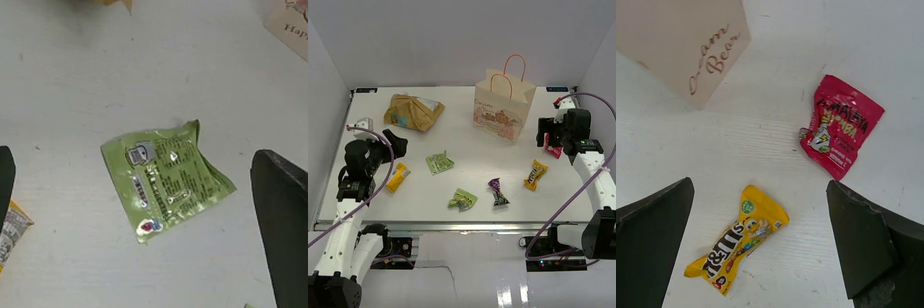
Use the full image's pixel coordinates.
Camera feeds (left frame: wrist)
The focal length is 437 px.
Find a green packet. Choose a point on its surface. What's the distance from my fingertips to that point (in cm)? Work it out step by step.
Where the fingertips would meet: at (129, 158), depth ≈ 14.9 cm
Green packet: at (167, 177), depth ≈ 39.4 cm
Ahead = object depth - fingertip depth = 39.4 - 14.9 = 24.5 cm
Right of the fingertips ≈ 2.5 cm
Down from the fingertips ≈ 4.5 cm
Total distance = √(ahead² + right² + down²) = √(24.5² + 2.5² + 4.5²) = 25.0 cm
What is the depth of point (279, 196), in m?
0.118
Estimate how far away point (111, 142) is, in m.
0.384
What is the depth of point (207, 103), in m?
0.449
